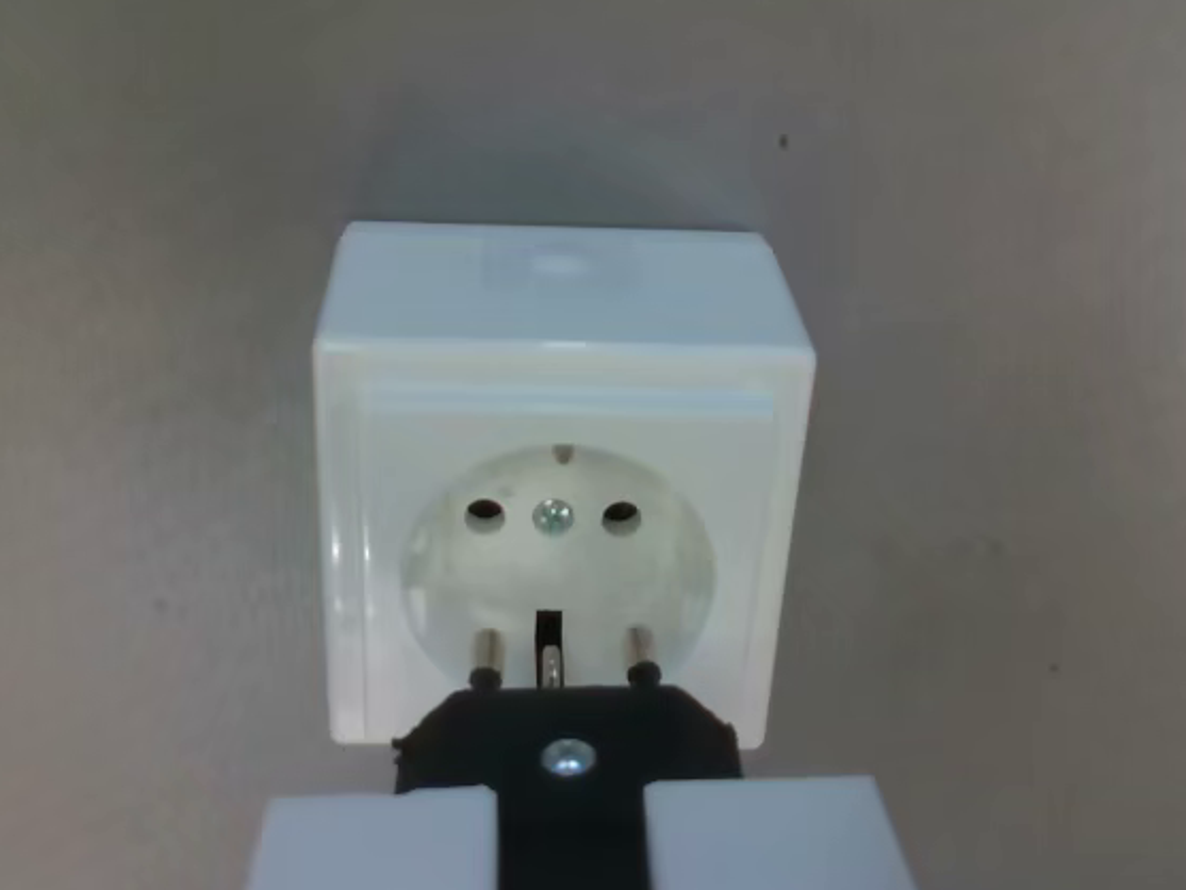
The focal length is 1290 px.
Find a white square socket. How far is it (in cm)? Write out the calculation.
Location: (565, 414)
Edge pixels: (321, 482), (795, 487)
Span in the image = sqrt((795 - 321)^2 + (487 - 482)^2) = 474 px
Real span: about 5.8 cm
Depth = focal length * real span / span in the image = 1290 * 5.8 / 474 = 15.8 cm
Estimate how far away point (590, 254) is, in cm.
18.2
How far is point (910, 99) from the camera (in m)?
0.187
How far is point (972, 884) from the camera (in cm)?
25.5
